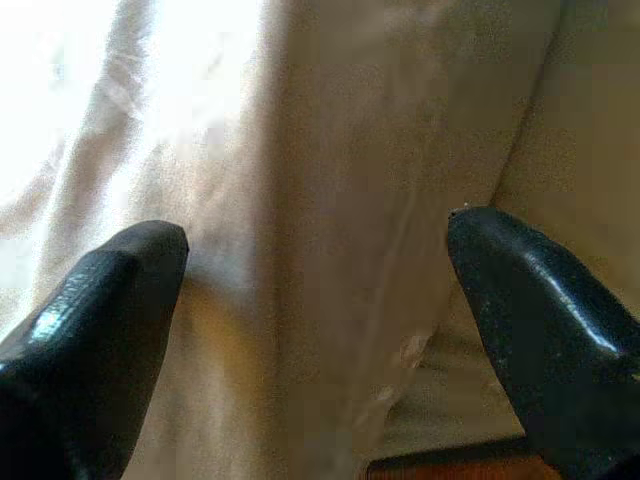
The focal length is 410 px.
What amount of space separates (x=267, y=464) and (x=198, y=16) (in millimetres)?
128

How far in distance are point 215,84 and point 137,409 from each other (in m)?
0.081

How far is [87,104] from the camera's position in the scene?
0.380 feet

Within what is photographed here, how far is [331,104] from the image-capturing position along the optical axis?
0.110m

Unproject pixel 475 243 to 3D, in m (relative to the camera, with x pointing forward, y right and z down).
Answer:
(0.084, 0.033, 0.001)

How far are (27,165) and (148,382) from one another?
0.280 feet

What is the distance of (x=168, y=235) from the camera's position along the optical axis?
0.087 m

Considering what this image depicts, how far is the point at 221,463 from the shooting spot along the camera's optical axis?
10.3cm

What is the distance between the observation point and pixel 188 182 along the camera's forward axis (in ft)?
0.336

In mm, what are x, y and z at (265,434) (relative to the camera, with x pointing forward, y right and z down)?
(106, -15, 53)

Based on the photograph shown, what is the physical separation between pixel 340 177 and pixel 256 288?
0.040m

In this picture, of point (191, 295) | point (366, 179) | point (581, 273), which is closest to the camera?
point (581, 273)

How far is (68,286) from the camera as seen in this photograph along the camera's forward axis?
64 mm

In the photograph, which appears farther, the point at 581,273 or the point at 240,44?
the point at 240,44

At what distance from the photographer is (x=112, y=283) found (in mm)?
65

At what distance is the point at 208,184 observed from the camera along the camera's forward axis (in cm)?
10.3

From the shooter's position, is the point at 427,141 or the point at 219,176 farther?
the point at 427,141

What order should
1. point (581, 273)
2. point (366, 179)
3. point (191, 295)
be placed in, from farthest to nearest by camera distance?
point (366, 179) → point (191, 295) → point (581, 273)

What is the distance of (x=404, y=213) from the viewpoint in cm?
13.5

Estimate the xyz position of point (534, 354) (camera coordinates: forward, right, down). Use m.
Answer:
(0.067, 0.036, 0.020)

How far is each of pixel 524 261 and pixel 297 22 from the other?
86mm

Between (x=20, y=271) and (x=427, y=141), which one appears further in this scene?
(x=427, y=141)

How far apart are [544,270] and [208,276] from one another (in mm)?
75
